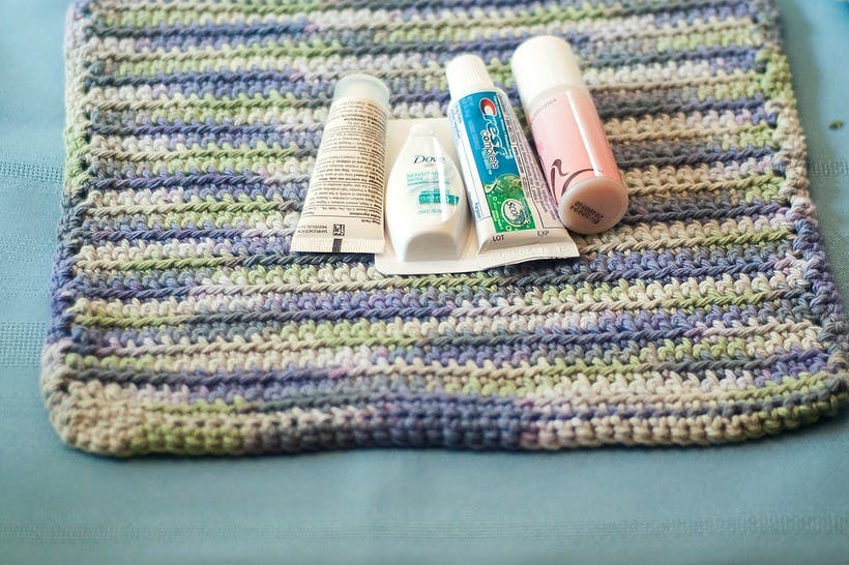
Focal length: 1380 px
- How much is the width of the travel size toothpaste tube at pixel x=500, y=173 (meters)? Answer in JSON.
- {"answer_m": 0.026}
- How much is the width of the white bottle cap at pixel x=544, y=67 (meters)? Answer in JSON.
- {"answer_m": 0.024}
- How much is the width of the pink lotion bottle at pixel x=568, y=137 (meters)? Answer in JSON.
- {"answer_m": 0.026}
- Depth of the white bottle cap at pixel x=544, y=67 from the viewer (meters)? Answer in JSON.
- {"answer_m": 0.522}
